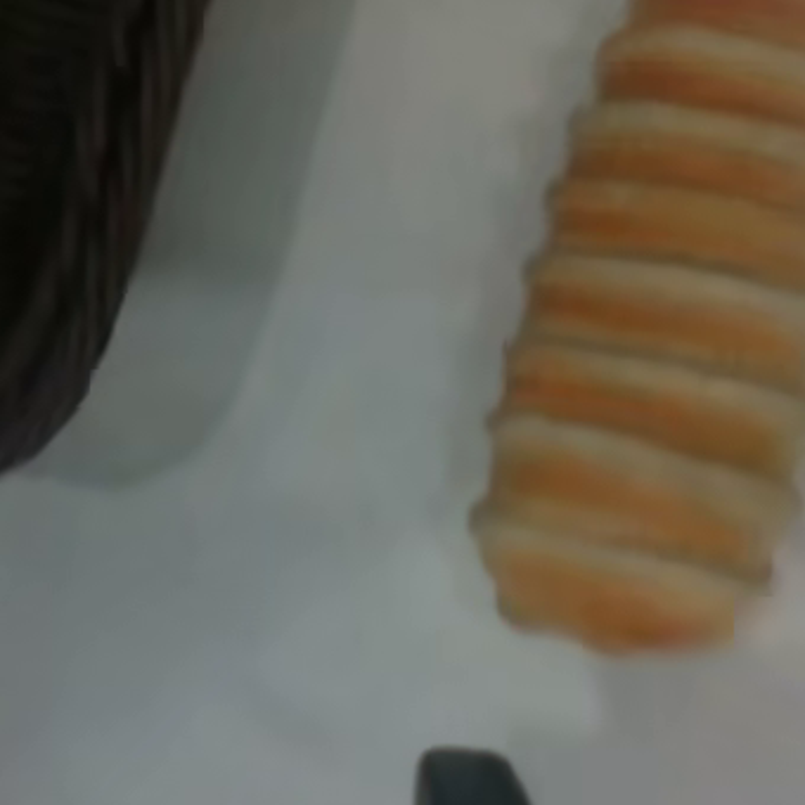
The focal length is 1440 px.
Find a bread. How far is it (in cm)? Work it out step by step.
Position in the image: (638, 140)
Opposite edges: (714, 190), (731, 116)
Apparent size = sqrt((731 - 714)^2 + (190 - 116)^2) = 76 px
Real size: about 1.5 cm
Depth = focal length * real size / apparent size = 1440 * 1.5 / 76 = 28.4 cm
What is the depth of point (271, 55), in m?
0.36
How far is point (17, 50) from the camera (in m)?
0.37
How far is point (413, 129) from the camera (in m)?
0.35
